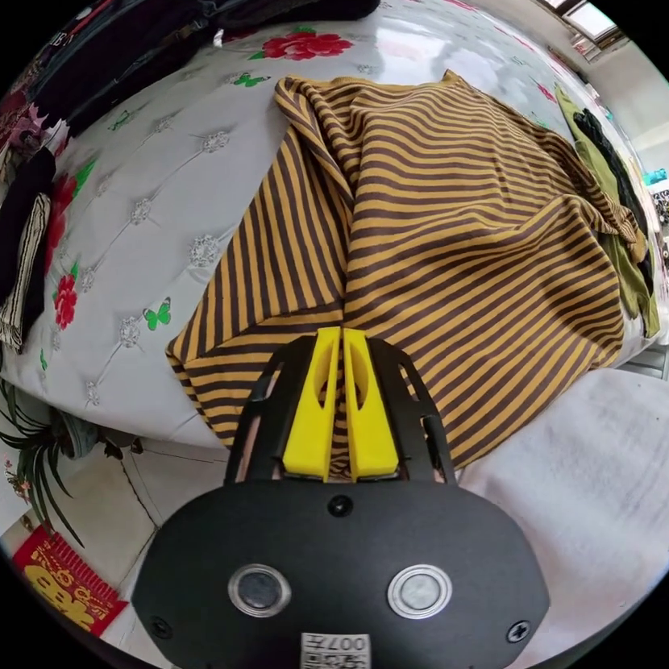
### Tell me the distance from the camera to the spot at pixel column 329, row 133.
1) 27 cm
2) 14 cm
2

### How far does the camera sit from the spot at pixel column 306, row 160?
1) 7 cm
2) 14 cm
2

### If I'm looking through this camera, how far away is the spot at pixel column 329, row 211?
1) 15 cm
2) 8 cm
1

